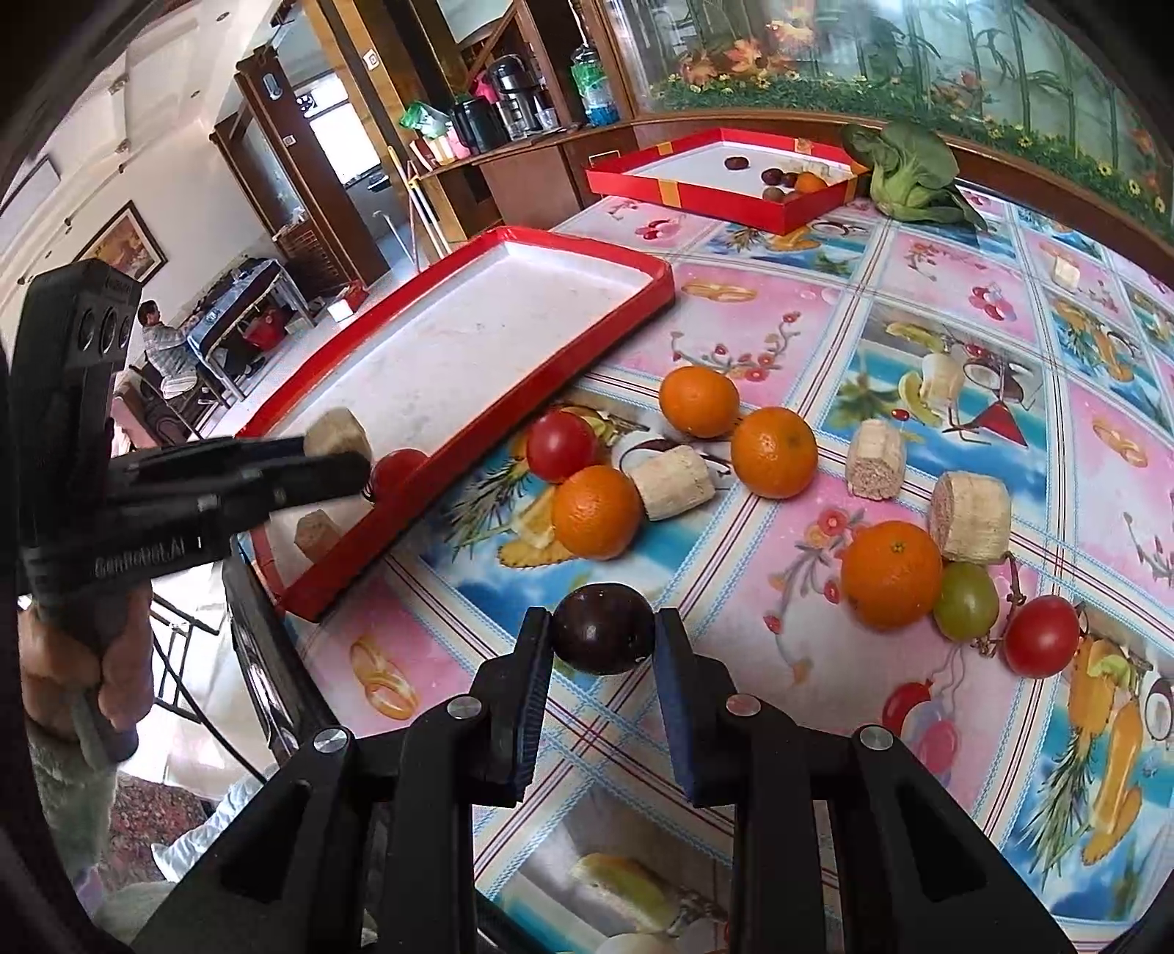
If a cord tied at the lens exactly reached the red tomato seen at (397, 470), would it be too short for the orange seen at (890, 574)? Answer in JSON. -> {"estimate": "no"}
If the arm is centered on the green leafy vegetable seen at (910, 177) and needs to be centered on the dark plum seen at (602, 637), does it move left or right in the camera view? Answer in JSON. -> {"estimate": "left"}
If I drag the green grape seen at (965, 600) straight toward the dark plum seen at (602, 637), which way does it move in the image, left or right? Answer in JSON. -> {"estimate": "left"}
If the camera were level and pointing due north, would the green grape seen at (965, 600) be toward the east or west? Answer in JSON. -> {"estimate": "east"}
